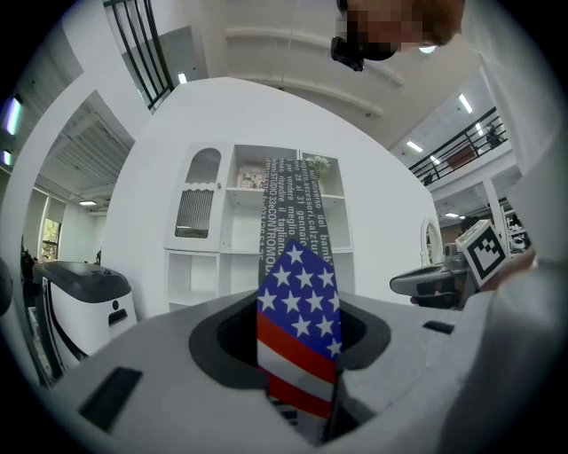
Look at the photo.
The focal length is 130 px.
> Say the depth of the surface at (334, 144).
118.3 cm
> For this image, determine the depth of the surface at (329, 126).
125.1 cm
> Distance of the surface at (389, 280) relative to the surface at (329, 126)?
167.2 cm
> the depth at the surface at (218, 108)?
105.4 cm
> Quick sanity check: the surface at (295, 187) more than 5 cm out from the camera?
yes
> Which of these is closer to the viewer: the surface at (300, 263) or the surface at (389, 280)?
the surface at (300, 263)
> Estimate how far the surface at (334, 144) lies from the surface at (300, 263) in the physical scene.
146.7 cm
